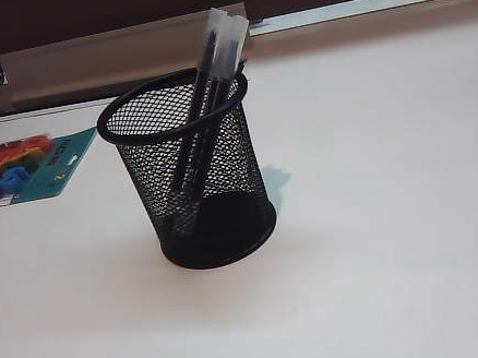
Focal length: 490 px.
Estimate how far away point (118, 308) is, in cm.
30.9
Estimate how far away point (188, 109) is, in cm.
33.7
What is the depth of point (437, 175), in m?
0.337
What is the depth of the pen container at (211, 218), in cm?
32.1
